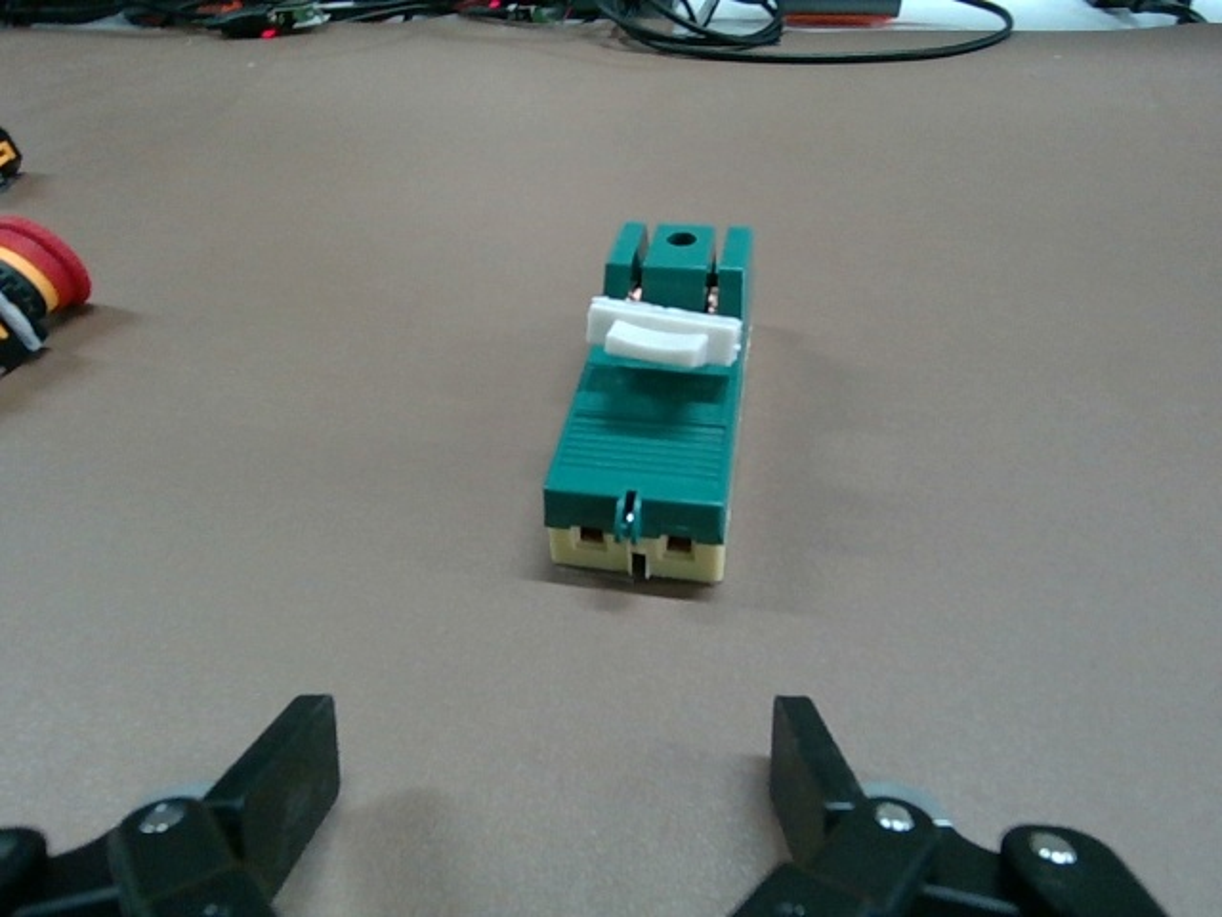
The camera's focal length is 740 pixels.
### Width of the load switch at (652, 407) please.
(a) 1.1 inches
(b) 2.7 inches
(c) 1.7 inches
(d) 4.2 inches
c

